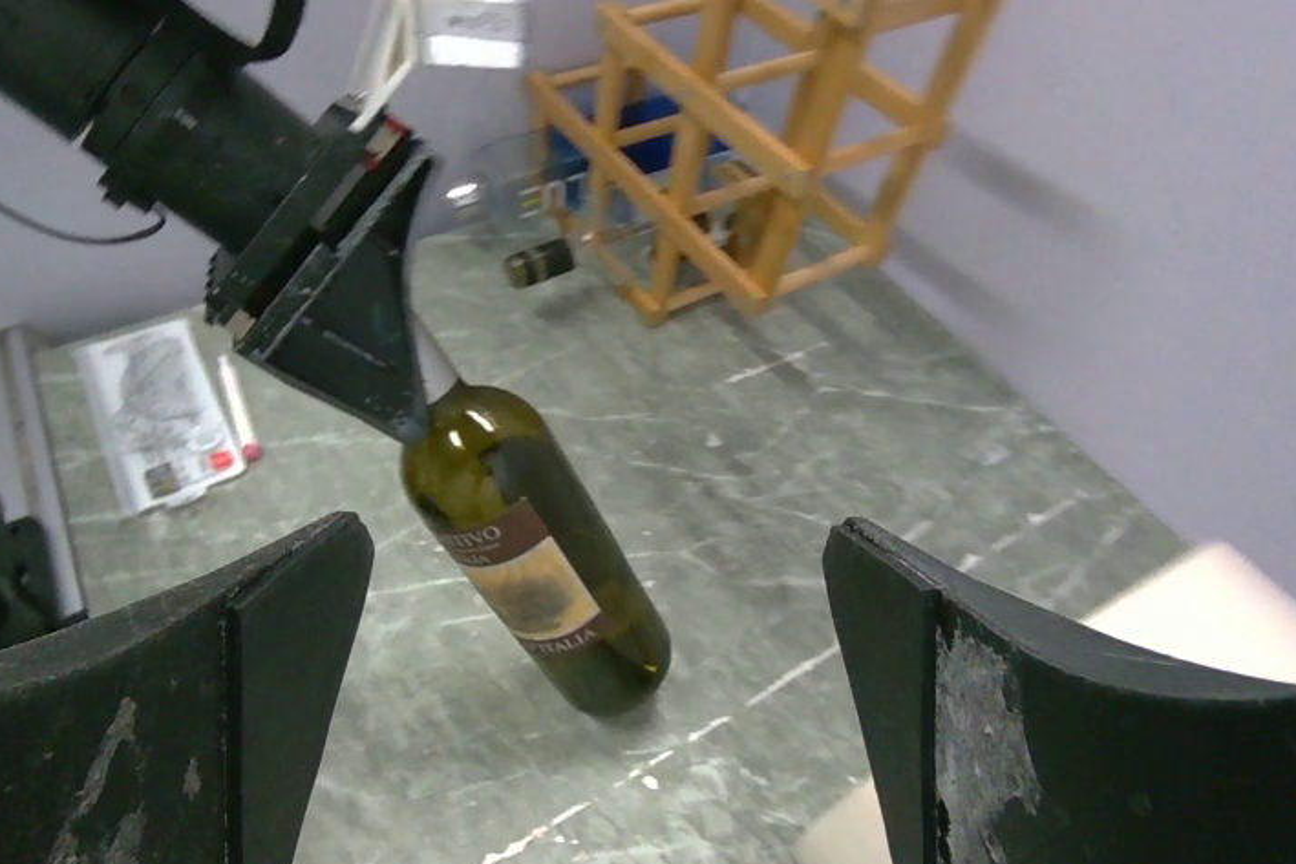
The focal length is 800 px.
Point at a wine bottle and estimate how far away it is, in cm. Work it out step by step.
Location: (490, 483)
Edge pixels: (457, 562), (577, 478)
Apparent span = sqrt((577 - 457)^2 + (562 - 478)^2) = 146 px
Physical span: about 6.8 cm
Distance from the camera = focal length * physical span / apparent span = 800 * 6.8 / 146 = 37.3 cm
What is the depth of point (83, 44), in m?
0.240
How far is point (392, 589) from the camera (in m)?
0.522
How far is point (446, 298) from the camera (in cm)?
69.3
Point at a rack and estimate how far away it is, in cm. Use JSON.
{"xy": [781, 201], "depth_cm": 48.9}
